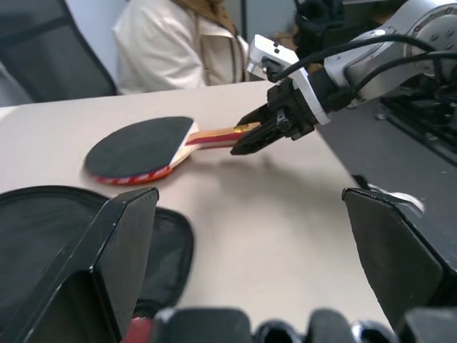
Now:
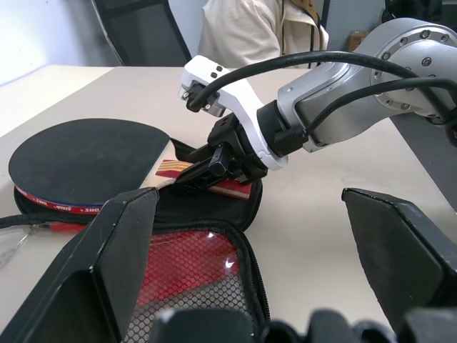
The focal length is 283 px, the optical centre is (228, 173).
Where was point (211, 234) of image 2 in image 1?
hidden
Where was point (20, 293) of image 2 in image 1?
out of view
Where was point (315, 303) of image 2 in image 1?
hidden
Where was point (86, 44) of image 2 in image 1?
out of view
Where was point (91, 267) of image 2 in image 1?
on the gripper
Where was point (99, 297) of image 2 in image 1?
on the gripper
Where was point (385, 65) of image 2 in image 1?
moved
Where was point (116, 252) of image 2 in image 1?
on the gripper
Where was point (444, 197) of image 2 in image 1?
hidden
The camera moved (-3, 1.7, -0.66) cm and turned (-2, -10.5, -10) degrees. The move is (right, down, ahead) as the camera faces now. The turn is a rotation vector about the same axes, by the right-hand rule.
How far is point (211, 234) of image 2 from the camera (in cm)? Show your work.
Same point in image 1: hidden, so can't triangulate
Estimated depth ≈ 25.0 cm
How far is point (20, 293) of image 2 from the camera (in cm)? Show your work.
Same point in image 1: out of view, so can't triangulate
Estimated depth ≈ 22.5 cm
